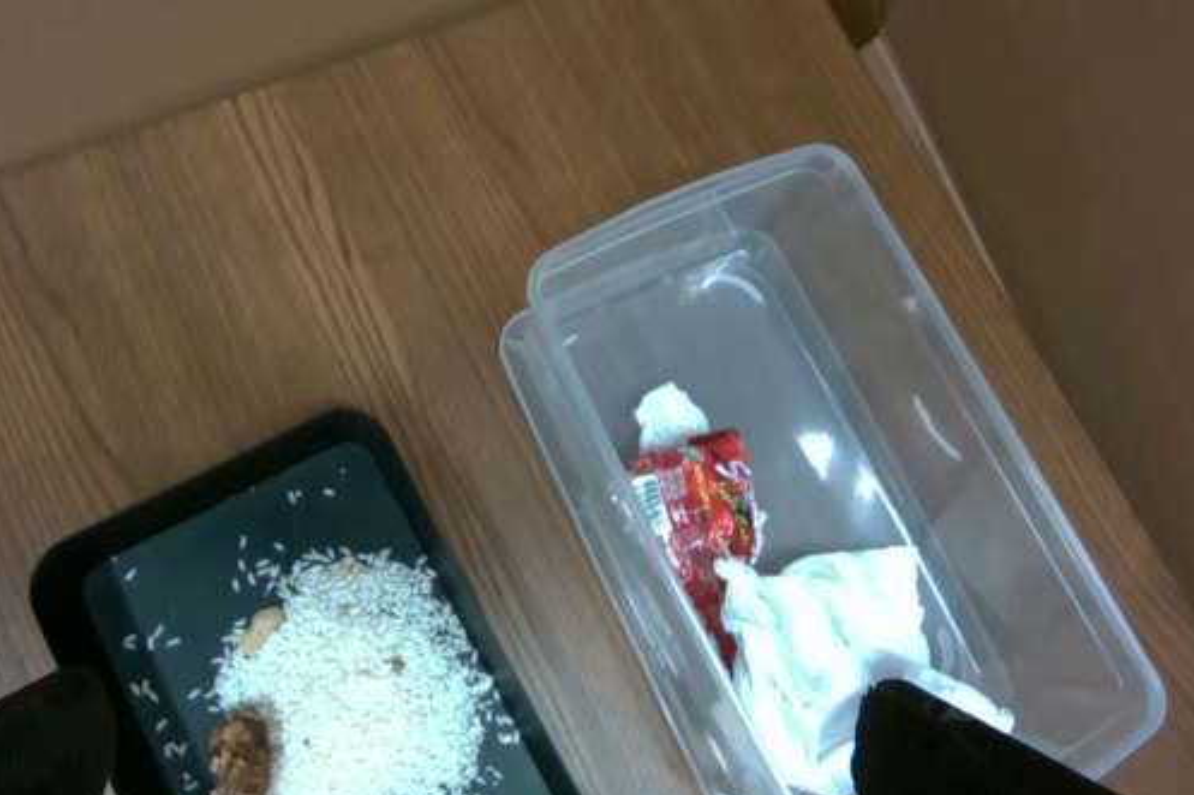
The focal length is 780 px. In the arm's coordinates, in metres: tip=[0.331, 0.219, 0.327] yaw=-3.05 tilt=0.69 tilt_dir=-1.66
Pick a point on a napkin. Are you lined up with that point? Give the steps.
Napkin: pixel (822, 649)
Where the gripper would land if it went straight down: (394, 633)
Offset right in the picture: about 0.219 m
Offset up in the picture: about -0.005 m
Picture right, in the arm's axes = (cos(yaw), sin(yaw)) = (cos(-3.05), sin(-3.05)) = (-0.996, -0.091)
Picture up, in the arm's axes = (-sin(yaw), cos(yaw)) = (0.091, -0.996)
Move = offset right * picture right + offset up * picture up = 0.219 * (-0.996, -0.091) + (-0.005) * (0.091, -0.996) = (-0.219, -0.015) m
Target = tip + move = (0.331, 0.219) + (-0.219, -0.015) = (0.112, 0.204) m
Length of the move = sqrt((-0.219)^2 + (-0.015)^2) = 0.220 m
Lined up (within 0.02 m)? 0.220 >= 0.02, so no
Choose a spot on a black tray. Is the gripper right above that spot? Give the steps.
Black tray: pixel (150, 601)
Where the gripper would land if it went straight down: (394, 633)
Offset right in the picture: about -0.125 m
Offset up in the picture: about 0.015 m
Picture right, in the arm's axes = (cos(yaw), sin(yaw)) = (cos(-3.05), sin(-3.05)) = (-0.996, -0.091)
Picture up, in the arm's axes = (-sin(yaw), cos(yaw)) = (0.091, -0.996)
Move = offset right * picture right + offset up * picture up = -0.125 * (-0.996, -0.091) + 0.015 * (0.091, -0.996) = (0.126, -0.004) m
Target = tip + move = (0.331, 0.219) + (0.126, -0.004) = (0.457, 0.215) m
Length of the move = sqrt(0.126^2 + (-0.004)^2) = 0.126 m
Lined up (within 0.02 m)? 0.126 >= 0.02, so no
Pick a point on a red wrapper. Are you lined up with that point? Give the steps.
Red wrapper: pixel (690, 491)
Where the gripper would land if it went straight down: (394, 633)
Offset right in the picture: about 0.151 m
Offset up in the picture: about 0.076 m
Picture right, in the arm's axes = (cos(yaw), sin(yaw)) = (cos(-3.05), sin(-3.05)) = (-0.996, -0.091)
Picture up, in the arm's axes = (-sin(yaw), cos(yaw)) = (0.091, -0.996)
Move = offset right * picture right + offset up * picture up = 0.151 * (-0.996, -0.091) + 0.076 * (0.091, -0.996) = (-0.143, -0.089) m
Target = tip + move = (0.331, 0.219) + (-0.143, -0.089) = (0.188, 0.130) m
Length of the move = sqrt((-0.143)^2 + (-0.089)^2) = 0.168 m
Lined up (within 0.02 m)? 0.168 >= 0.02, so no
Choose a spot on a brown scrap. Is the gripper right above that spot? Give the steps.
Brown scrap: pixel (239, 769)
Where the gripper would land if it went straight down: (394, 633)
Offset right in the picture: about -0.074 m
Offset up in the picture: about -0.065 m
Picture right, in the arm's axes = (cos(yaw), sin(yaw)) = (cos(-3.05), sin(-3.05)) = (-0.996, -0.091)
Picture up, in the arm's axes = (-sin(yaw), cos(yaw)) = (0.091, -0.996)
Move = offset right * picture right + offset up * picture up = -0.074 * (-0.996, -0.091) + (-0.065) * (0.091, -0.996) = (0.068, 0.071) m
Target = tip + move = (0.331, 0.219) + (0.068, 0.071) = (0.399, 0.290) m
Length of the move = sqrt(0.068^2 + 0.071^2) = 0.098 m
Lined up (within 0.02 m)? 0.098 >= 0.02, so no
